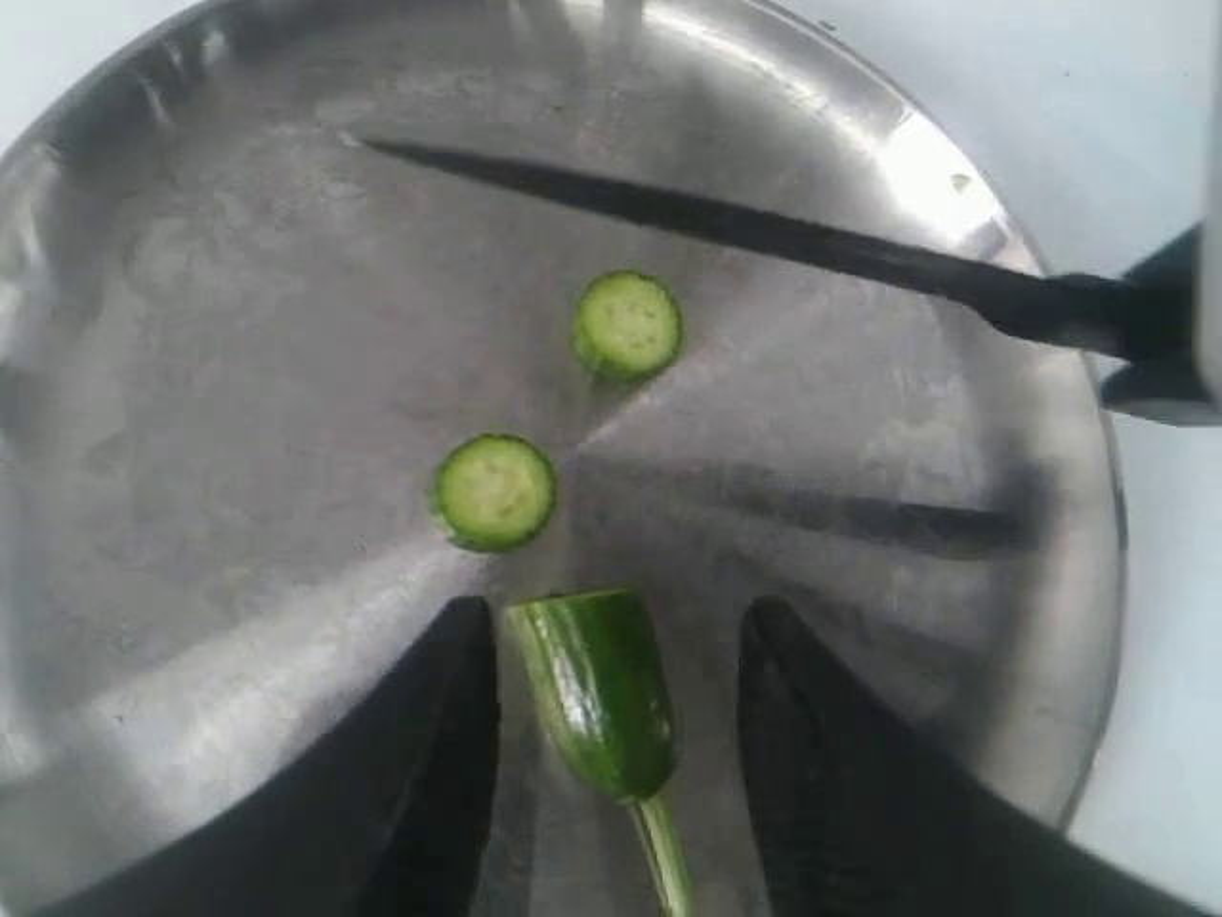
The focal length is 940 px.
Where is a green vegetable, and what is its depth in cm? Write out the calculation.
Position in the image: (587, 644)
Edge pixels: (571, 770), (675, 736)
Apparent size = sqrt((675 - 571)^2 + (770 - 736)^2) = 109 px
Real size ≈ 2.0 cm
Distance from the camera = focal length * real size / apparent size = 940 * 2.0 / 109 = 17.2 cm
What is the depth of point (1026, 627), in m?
0.219
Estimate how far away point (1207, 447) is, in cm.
25.3
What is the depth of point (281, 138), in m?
0.224
